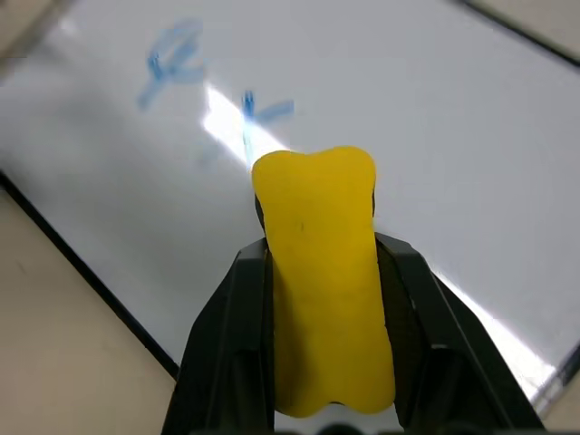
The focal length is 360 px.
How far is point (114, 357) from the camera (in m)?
0.148
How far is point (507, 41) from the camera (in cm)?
16.2
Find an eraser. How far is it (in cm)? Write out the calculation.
Position in the image: (321, 273)
Opposite edges: (312, 153), (335, 403)
Size in pixels = sqrt((335 - 312)**2 + (403 - 153)**2) = 251 px
True size ~ 6.2 cm
Depth = focal length * true size / size in pixels = 360 * 6.2 / 251 = 8.9 cm
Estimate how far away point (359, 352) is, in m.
0.079
